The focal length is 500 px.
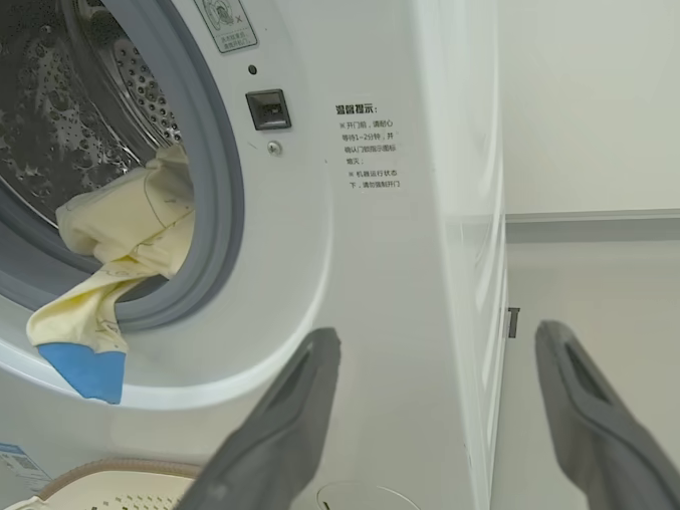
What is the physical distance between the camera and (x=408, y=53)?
0.237 m

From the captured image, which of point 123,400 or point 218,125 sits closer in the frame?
point 218,125

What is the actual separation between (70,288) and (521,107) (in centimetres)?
65.1

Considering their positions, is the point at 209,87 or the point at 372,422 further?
the point at 372,422

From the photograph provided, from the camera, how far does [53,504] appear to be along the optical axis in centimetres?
54.6

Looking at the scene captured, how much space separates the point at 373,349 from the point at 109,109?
524 millimetres

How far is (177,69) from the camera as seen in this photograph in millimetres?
304

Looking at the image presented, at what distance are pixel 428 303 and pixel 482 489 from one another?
0.804 feet

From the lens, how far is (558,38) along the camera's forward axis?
697 millimetres

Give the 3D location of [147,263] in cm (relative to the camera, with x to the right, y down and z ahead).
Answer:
(-16.7, 0.8, 47.9)

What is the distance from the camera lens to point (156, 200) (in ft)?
1.549

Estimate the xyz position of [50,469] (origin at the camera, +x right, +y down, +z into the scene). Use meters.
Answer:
(-0.329, 0.248, 0.624)

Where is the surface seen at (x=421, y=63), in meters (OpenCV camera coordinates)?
(0.039, -0.093, 0.239)

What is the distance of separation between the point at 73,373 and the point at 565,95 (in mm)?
724

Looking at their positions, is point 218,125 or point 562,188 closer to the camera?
point 218,125

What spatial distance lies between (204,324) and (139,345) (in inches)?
3.14

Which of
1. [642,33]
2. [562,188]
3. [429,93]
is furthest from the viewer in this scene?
[562,188]

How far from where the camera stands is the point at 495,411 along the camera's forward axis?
0.571 metres

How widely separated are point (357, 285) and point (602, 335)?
0.551 meters

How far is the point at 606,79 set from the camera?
704 millimetres

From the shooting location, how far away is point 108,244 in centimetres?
49.5

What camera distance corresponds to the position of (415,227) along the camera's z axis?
28.6cm

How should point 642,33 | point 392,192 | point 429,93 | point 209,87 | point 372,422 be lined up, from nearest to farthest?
point 429,93
point 392,192
point 209,87
point 372,422
point 642,33
